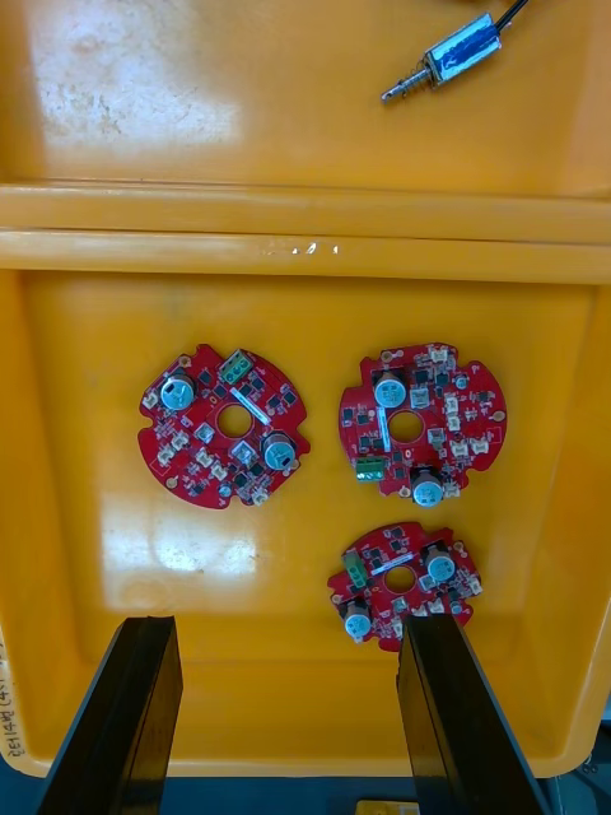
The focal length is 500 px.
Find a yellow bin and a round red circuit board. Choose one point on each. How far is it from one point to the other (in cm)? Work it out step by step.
Yellow bin: pixel (213, 166), depth ≈ 24.0 cm
Round red circuit board: pixel (461, 420), depth ≈ 27.2 cm
Offset in the image plane ≈ 18.0 cm
Depth offset = 27.2 - 24.0 = 3.2 cm
Distance = √(offset in the image plane² + depth offset²) = √(18.0² + 3.2²) = 18.3 cm
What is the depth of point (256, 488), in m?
0.29
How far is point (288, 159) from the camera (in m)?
0.24
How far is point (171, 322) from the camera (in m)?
0.27
